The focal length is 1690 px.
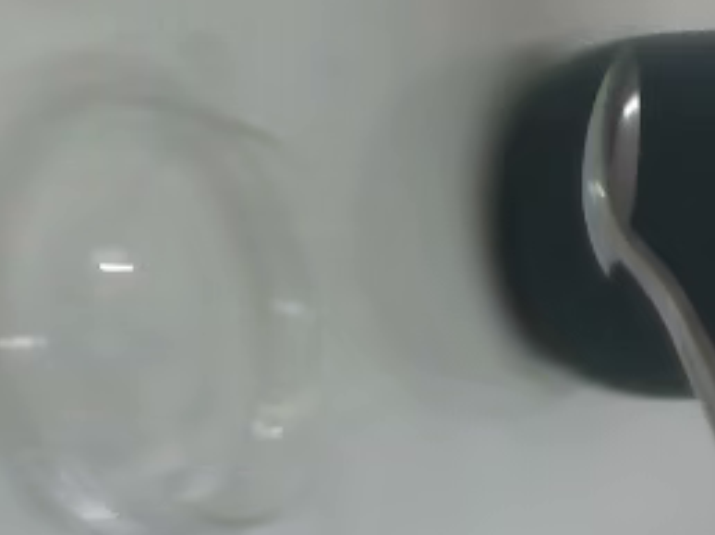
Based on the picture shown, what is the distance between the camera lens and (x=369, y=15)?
1.288ft

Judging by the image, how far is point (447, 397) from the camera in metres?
0.415

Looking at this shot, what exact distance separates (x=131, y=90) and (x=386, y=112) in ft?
0.290

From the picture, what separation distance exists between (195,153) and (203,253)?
20 mm

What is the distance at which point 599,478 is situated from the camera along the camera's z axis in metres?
0.481

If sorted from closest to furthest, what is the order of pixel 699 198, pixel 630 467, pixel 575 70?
1. pixel 699 198
2. pixel 575 70
3. pixel 630 467

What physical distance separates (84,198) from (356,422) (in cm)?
10.0

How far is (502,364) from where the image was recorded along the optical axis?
43.7 cm

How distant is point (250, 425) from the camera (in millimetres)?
351

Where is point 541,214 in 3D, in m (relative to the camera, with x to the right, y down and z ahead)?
(0.045, -0.013, 0.418)

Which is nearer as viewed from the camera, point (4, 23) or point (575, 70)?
point (4, 23)

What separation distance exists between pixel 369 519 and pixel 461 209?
0.084 m

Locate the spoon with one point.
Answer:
(649, 267)

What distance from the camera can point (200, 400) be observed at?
33.7 cm

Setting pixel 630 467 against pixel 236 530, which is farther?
pixel 630 467

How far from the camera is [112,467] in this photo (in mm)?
316

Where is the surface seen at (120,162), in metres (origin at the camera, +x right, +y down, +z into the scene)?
(-0.045, -0.020, 0.320)

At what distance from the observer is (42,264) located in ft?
0.991
